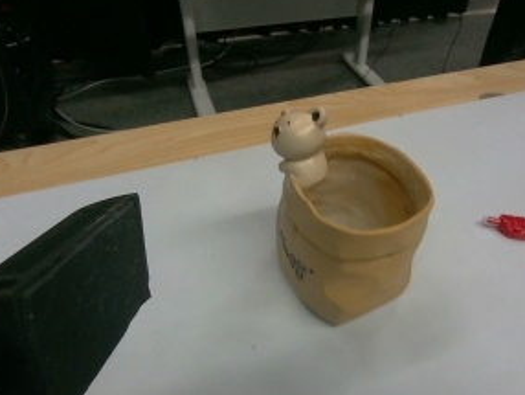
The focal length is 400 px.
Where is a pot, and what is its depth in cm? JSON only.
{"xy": [355, 241], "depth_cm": 17.7}
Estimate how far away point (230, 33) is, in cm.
206.2
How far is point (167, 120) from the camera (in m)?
1.599
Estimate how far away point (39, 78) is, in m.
1.516
